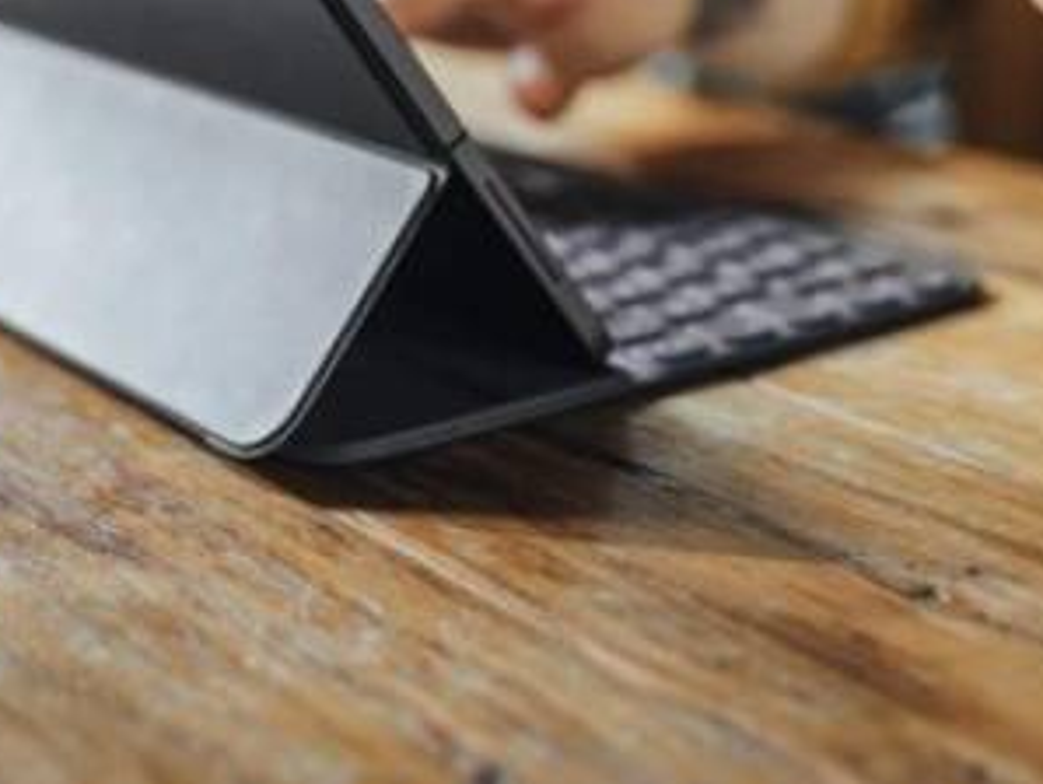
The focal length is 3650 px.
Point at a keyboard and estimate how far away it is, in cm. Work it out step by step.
Position in the image: (722, 271)
Edges: (533, 222), (974, 302)
Apparent span = √((974 - 533)² + (302 - 222)²) = 448 px
True span ≈ 11.3 cm
Depth = focal length · true span / apparent span = 3650 · 11.3 / 448 = 92.1 cm
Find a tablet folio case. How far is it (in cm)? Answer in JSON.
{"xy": [166, 236], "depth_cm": 85.7}
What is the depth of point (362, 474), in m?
0.79
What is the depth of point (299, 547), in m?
0.75
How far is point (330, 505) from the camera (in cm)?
77.4
